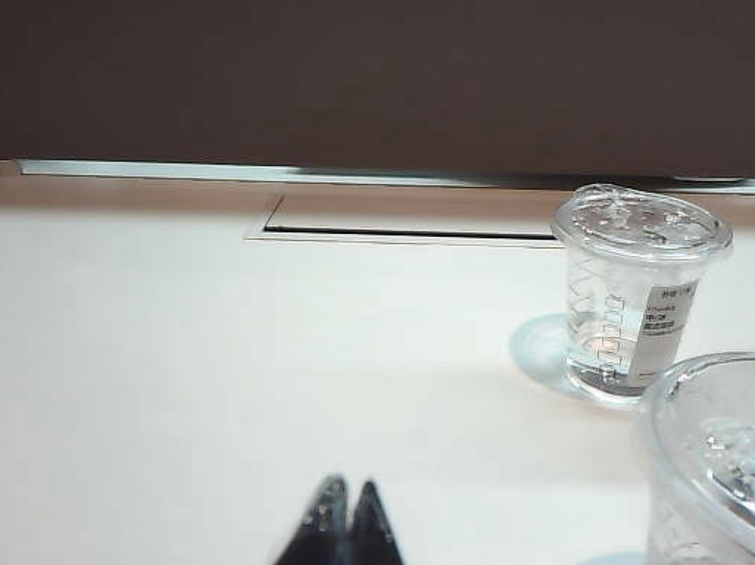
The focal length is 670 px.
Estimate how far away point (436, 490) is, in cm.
33.9
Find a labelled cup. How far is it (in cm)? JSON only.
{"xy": [642, 247], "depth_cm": 35.5}
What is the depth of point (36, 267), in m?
0.552
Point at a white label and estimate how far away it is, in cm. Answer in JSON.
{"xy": [667, 302], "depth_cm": 36.7}
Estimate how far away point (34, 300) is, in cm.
50.1
